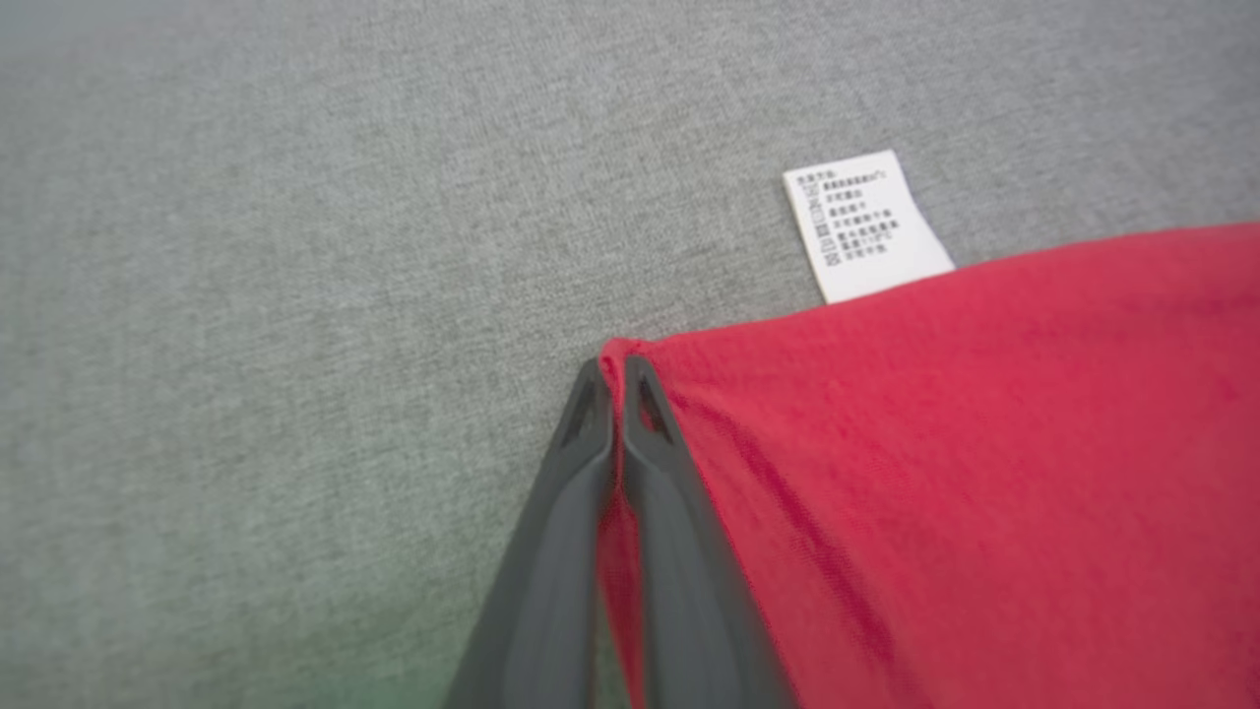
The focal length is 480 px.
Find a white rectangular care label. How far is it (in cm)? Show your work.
Pixel: (865, 225)
Endpoints: (802, 240), (917, 206)
Size in pixels = √((917 - 802)² + (240 - 206)²) = 120 px
True size ≈ 2.5 cm
Distance from the camera = focal length · true size / size in pixels = 480 · 2.5 / 120 = 10.0 cm
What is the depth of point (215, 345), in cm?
9.8
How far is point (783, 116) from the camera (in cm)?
10.7
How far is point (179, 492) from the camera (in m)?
0.091
